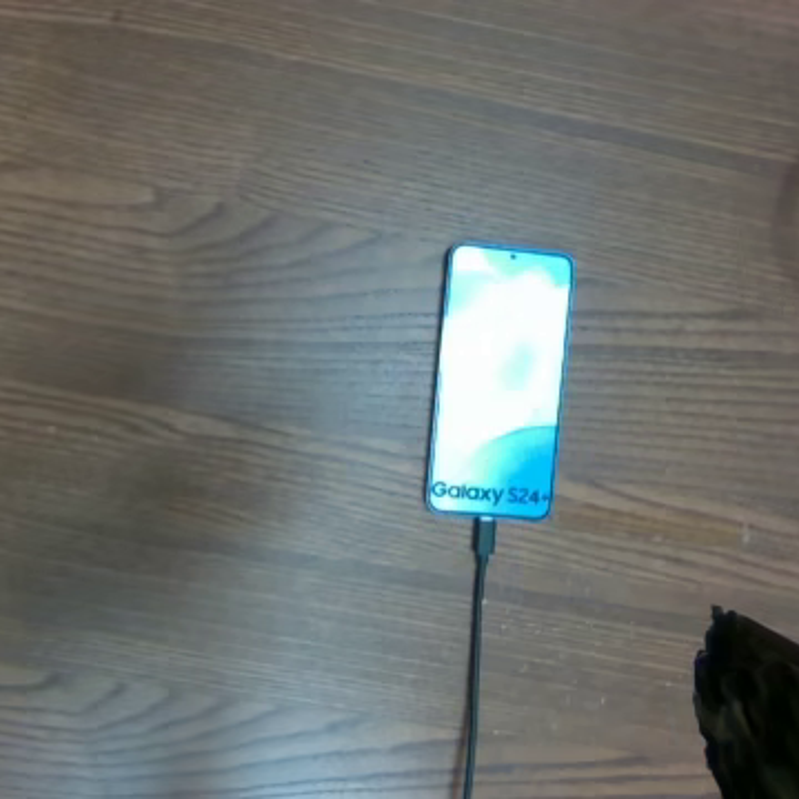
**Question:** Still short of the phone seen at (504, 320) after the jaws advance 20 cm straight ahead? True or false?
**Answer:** true

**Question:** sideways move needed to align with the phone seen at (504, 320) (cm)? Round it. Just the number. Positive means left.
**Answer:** -11

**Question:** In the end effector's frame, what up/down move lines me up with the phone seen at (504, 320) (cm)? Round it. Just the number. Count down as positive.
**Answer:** 7

